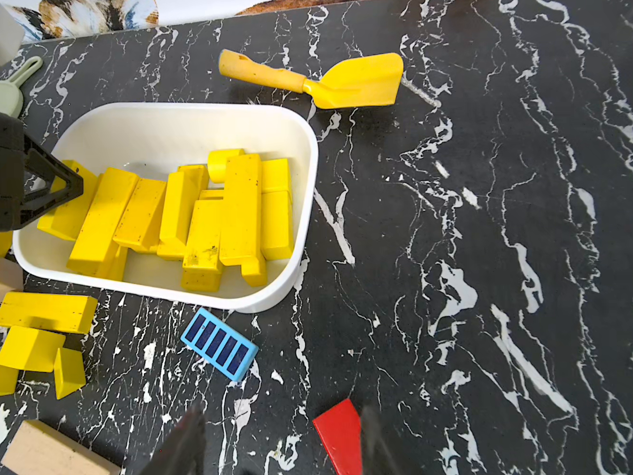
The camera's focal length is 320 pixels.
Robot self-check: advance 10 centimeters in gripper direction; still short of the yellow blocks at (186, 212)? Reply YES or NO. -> YES
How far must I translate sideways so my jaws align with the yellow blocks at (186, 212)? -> 8.6 centimeters to the left, more or less.
